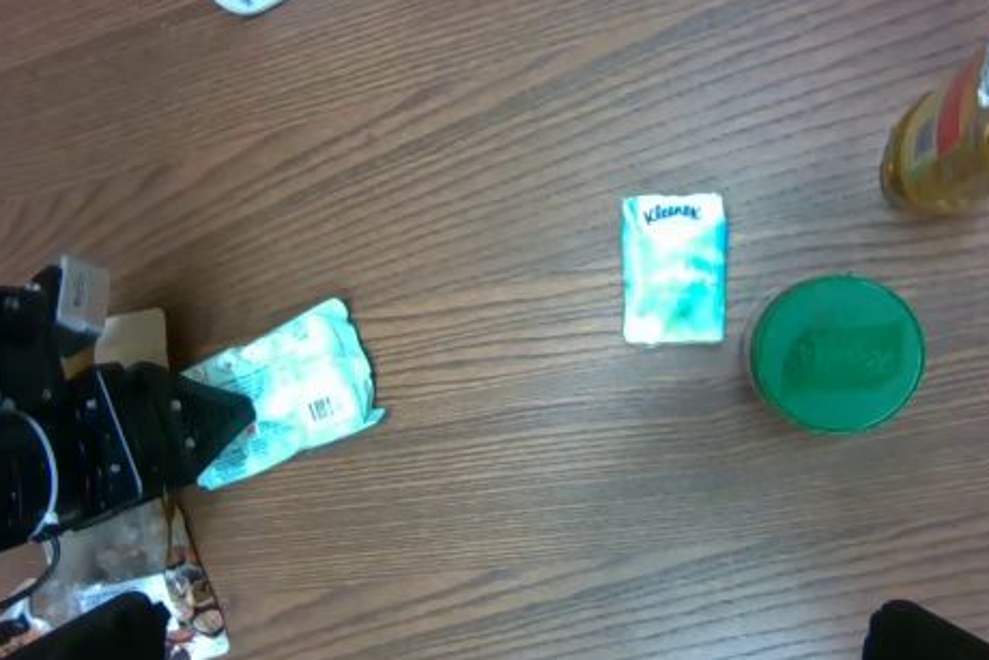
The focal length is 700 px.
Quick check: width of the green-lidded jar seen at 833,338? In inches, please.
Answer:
2.6
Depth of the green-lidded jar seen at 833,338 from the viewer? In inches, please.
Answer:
11.1
